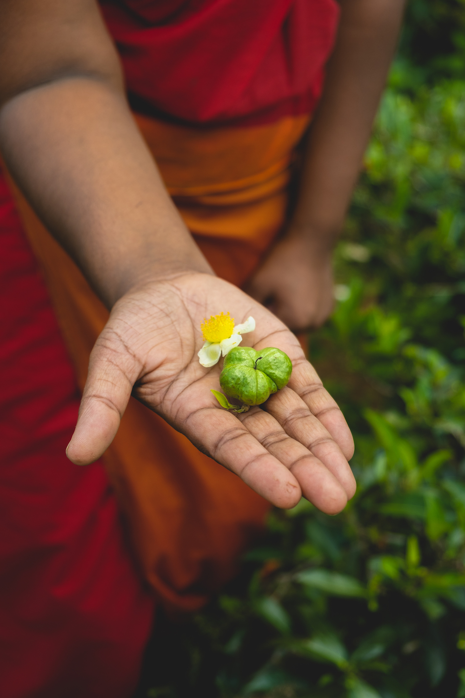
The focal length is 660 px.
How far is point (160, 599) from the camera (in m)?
0.307
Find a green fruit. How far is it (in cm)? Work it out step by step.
Pixel: (254, 373)
Endpoints: (220, 382), (291, 364)
Size in the image = √((291 - 220)² + (382 - 364)²) = 73 px
Physical size ≈ 2.7 cm
Distance from the camera = focal length × physical size / size in the image = 660 × 2.7 / 73 = 24.4 cm
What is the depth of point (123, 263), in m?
0.250
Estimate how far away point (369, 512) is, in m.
0.327
